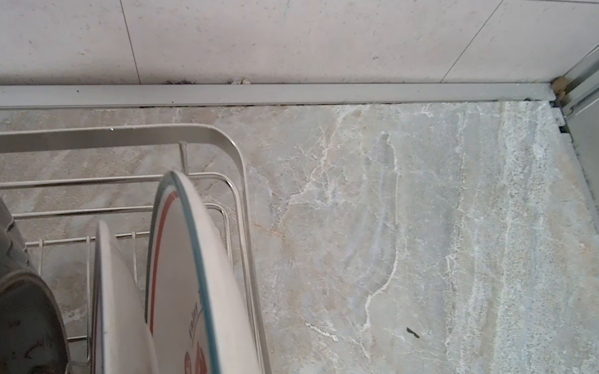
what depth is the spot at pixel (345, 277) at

The camera is 283 mm from the spot at pixel (345, 277).

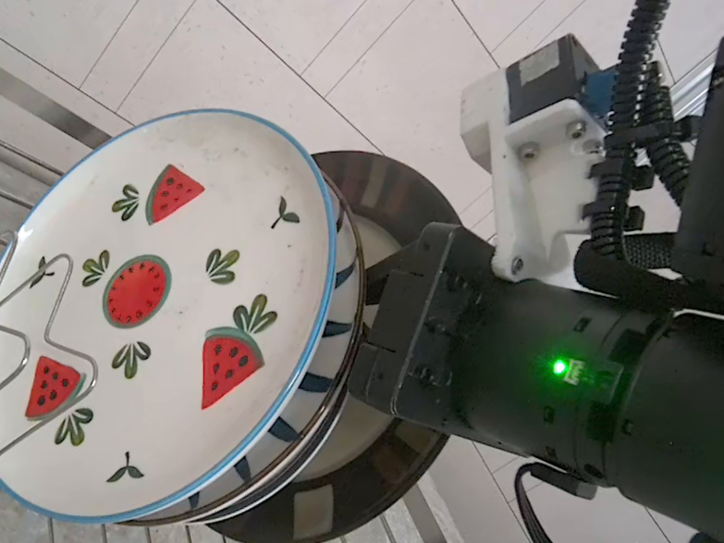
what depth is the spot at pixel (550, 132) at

The camera is 257 mm from the spot at pixel (550, 132).

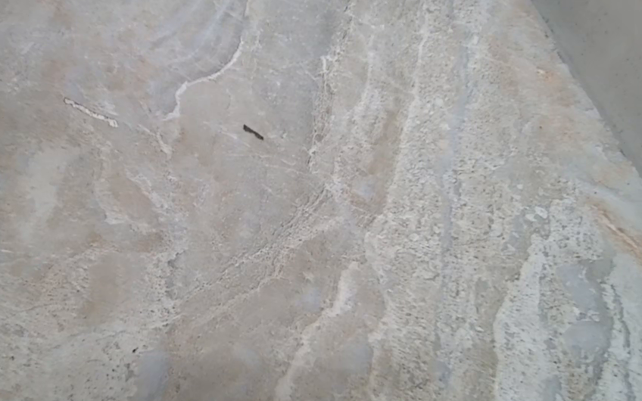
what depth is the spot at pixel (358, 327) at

The camera is 196 mm from the spot at pixel (358, 327).

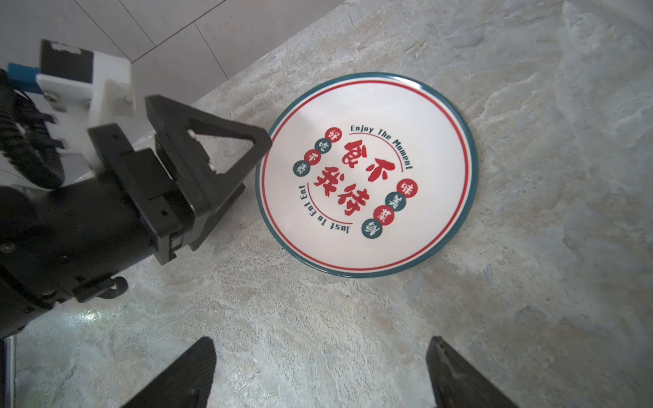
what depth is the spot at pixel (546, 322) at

The camera is 168 mm from the spot at pixel (546, 322).

